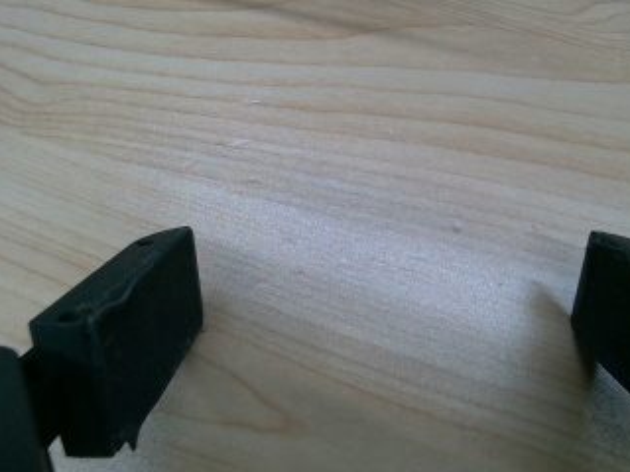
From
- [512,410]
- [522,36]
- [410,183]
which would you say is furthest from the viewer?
[522,36]

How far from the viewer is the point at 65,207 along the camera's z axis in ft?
0.386

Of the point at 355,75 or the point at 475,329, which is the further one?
the point at 355,75

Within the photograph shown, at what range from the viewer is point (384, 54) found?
0.135 metres

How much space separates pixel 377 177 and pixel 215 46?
72 millimetres

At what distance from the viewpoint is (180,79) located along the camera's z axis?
0.135m

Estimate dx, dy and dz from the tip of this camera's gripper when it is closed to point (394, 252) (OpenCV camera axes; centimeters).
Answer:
(0.2, -0.2, -0.6)

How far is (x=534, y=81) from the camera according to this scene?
0.413 feet

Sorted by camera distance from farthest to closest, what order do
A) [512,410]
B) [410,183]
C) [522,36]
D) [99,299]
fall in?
[522,36]
[410,183]
[512,410]
[99,299]

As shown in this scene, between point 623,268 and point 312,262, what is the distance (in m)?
0.065

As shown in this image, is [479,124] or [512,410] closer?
[512,410]

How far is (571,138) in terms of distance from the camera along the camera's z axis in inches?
4.57

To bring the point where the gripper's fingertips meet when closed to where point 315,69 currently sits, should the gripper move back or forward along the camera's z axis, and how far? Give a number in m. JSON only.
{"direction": "forward", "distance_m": 0.023}

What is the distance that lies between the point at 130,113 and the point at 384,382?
105 millimetres

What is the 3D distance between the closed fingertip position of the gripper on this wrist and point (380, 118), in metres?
0.042

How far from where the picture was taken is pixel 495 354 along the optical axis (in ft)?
0.302

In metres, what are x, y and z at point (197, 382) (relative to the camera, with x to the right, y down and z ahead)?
(-0.025, 0.032, 0.095)

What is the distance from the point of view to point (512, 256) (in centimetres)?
10.2

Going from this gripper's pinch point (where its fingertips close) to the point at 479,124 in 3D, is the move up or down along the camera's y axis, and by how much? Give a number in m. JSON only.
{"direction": "up", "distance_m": 0.039}

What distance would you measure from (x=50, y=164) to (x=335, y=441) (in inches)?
4.18

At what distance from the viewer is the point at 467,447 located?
8.5 cm

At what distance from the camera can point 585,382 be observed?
0.088 metres

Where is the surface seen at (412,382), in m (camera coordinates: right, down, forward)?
(0.021, 0.032, 0.091)

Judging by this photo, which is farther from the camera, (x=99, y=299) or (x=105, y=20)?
(x=105, y=20)

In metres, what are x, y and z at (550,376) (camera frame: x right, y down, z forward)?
(0.051, 0.031, 0.089)

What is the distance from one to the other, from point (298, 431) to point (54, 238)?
0.078 m

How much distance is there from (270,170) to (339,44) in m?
0.053
